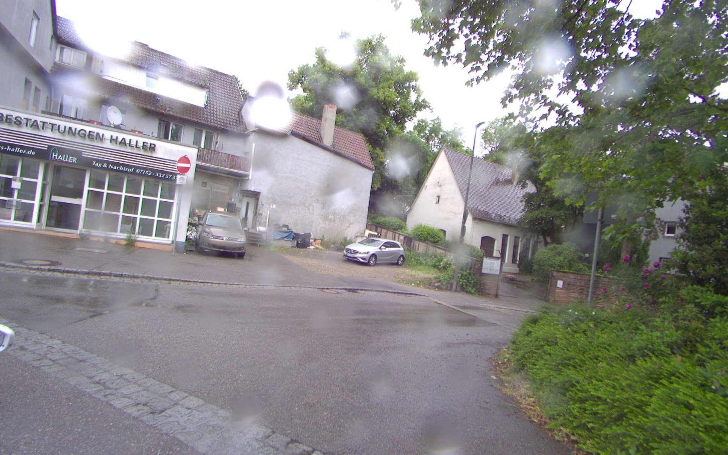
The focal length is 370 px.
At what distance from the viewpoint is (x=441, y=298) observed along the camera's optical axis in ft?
48.4

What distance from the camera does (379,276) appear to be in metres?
17.4

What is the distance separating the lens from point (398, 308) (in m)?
10.5

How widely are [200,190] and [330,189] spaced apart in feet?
28.5

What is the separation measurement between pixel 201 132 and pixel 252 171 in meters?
4.01

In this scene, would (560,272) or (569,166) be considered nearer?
(569,166)

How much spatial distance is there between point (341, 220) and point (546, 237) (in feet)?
54.7

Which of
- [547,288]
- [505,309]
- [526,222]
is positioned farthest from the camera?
[526,222]

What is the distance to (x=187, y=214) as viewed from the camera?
548 inches

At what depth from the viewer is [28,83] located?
676 inches

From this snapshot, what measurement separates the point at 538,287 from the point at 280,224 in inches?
669

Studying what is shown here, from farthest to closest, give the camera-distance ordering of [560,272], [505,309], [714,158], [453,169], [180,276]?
1. [453,169]
2. [560,272]
3. [505,309]
4. [180,276]
5. [714,158]

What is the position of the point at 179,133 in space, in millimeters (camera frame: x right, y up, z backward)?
(-13134, 7074, -26353)

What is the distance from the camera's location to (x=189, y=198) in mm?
13914

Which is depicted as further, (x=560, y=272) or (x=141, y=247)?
(x=560, y=272)

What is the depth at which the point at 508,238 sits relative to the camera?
1278 inches

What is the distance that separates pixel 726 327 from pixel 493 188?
3275cm

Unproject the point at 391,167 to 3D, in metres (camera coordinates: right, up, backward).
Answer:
(3.58, 9.38, -51.69)

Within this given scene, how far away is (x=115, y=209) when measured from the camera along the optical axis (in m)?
13.3

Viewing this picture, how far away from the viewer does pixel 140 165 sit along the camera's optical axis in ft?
43.7

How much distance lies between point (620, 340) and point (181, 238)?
539 inches

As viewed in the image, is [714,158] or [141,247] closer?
[714,158]

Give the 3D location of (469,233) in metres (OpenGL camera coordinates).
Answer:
(8.44, 0.34, -30.29)
